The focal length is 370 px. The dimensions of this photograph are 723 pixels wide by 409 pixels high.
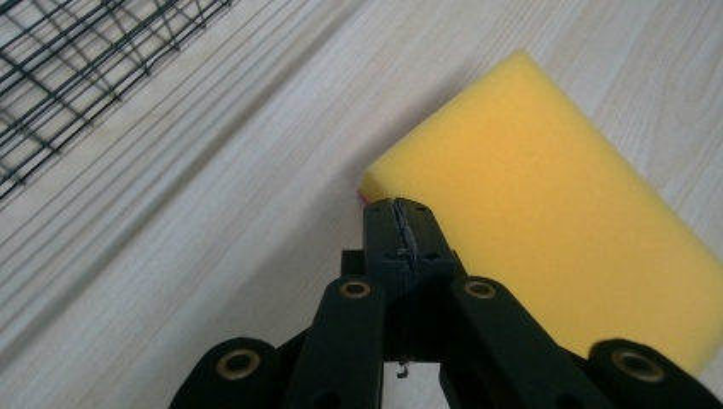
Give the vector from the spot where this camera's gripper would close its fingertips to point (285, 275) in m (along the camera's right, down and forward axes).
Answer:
(-0.035, 0.016, 0.012)

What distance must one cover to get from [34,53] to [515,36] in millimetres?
187

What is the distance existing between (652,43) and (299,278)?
19.5 centimetres

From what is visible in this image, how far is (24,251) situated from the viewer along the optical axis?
11.5 centimetres

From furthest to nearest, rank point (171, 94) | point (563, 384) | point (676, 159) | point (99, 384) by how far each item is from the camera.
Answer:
point (676, 159) > point (171, 94) > point (99, 384) > point (563, 384)

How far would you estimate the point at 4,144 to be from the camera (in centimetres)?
12.1

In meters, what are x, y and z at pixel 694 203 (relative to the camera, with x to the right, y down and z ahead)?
(0.142, -0.001, 0.157)

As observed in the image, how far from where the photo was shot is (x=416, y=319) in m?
0.079

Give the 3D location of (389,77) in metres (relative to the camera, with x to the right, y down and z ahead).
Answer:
(0.011, -0.051, 0.149)

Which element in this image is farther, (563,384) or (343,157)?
(343,157)

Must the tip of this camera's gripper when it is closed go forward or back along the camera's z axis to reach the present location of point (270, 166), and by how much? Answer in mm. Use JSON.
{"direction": "forward", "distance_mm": 19}

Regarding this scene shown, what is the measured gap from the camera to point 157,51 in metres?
0.136

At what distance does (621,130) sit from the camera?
16.0 cm

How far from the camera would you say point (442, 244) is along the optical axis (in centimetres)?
8.2

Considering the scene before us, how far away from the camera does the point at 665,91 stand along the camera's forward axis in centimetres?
16.9

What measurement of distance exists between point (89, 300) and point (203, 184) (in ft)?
0.163

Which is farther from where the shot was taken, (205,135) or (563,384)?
(205,135)

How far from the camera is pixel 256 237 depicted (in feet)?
0.415

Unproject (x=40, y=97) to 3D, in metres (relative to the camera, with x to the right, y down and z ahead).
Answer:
(-0.110, -0.037, 0.126)

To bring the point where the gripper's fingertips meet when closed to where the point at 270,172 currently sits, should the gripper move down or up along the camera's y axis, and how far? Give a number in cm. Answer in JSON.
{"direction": "up", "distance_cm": 1.9}

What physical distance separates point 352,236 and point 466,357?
0.225 feet

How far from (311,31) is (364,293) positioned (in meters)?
0.118

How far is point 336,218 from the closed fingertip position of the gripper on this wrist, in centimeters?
2.6

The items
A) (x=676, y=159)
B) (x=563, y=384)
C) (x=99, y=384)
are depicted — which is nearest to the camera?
(x=563, y=384)

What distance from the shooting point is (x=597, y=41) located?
0.170 metres
